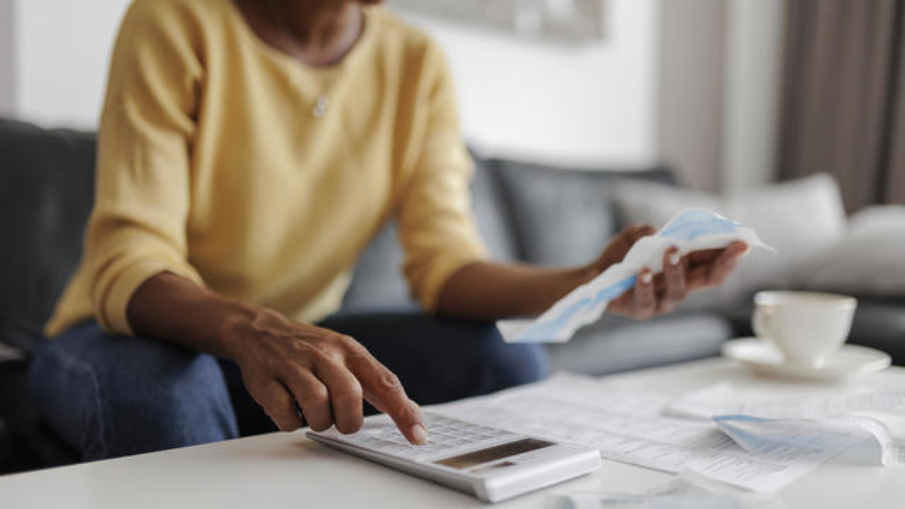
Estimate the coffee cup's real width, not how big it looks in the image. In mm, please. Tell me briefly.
About 81 millimetres, judging by the image.
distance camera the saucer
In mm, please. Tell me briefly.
Maybe 923 millimetres.
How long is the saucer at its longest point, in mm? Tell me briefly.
Maybe 144 millimetres.
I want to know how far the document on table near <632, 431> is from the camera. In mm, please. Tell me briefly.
About 745 millimetres.
